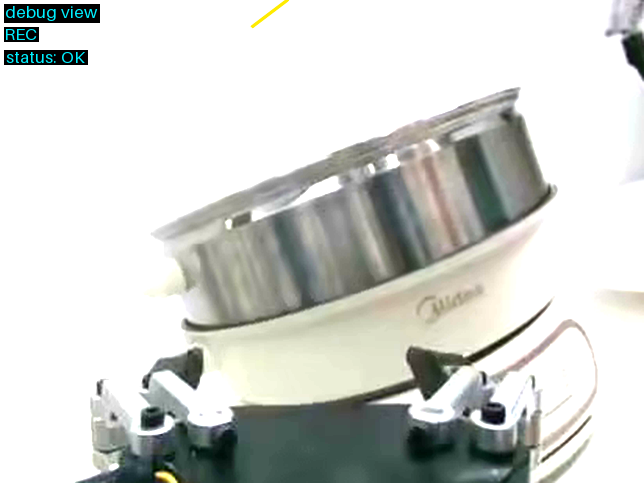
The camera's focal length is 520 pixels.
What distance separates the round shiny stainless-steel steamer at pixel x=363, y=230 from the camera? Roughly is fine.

11 inches

